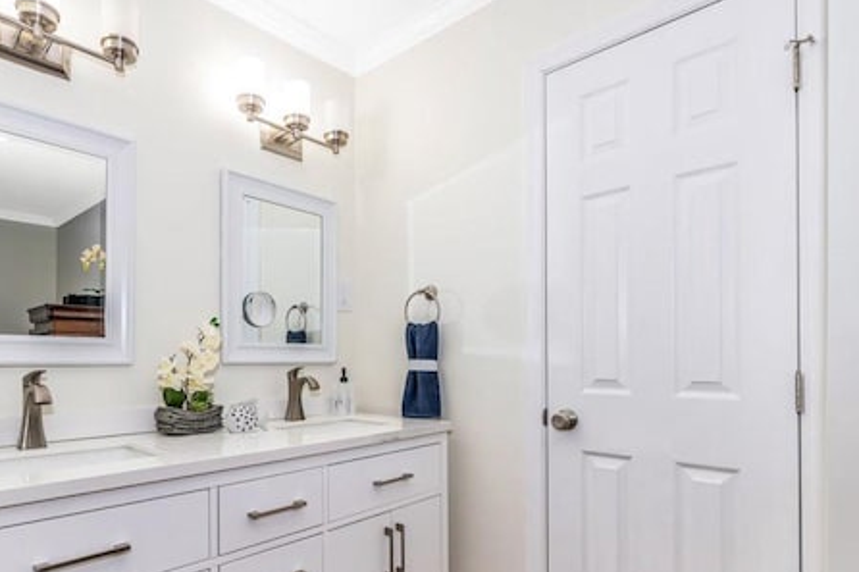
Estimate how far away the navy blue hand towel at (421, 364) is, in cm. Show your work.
Opposite edges: (421, 322), (421, 419)
Actual span: about 36.7 cm
Span in the image = 419 - 322 = 97 px
Focal length: about 530 px
Depth = focal length * actual span / span in the image = 530 * 36.7 / 97 = 200.5 cm
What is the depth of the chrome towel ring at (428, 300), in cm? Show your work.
Opposite edges: (403, 308), (442, 307)
Actual span: about 15.3 cm
Span in the image = sqrt((442 - 403)^2 + (308 - 307)^2) = 39 px
Depth = focal length * actual span / span in the image = 530 * 15.3 / 39 = 207.9 cm
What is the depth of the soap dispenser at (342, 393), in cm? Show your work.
Opposite edges: (343, 366), (343, 415)
Actual span: about 20.8 cm
Span in the image = 415 - 366 = 49 px
Depth = focal length * actual span / span in the image = 530 * 20.8 / 49 = 225.0 cm
